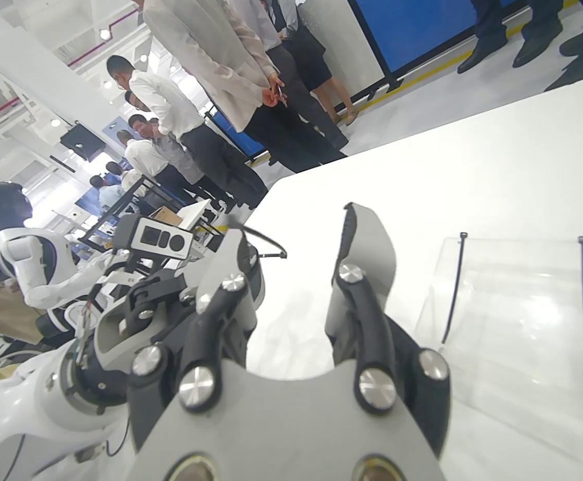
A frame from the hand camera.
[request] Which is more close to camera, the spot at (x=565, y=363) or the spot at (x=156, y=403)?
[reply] the spot at (x=156, y=403)
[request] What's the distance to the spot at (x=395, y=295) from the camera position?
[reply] 24.9 cm.
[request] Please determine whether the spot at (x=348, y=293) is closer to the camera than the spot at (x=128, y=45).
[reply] Yes.
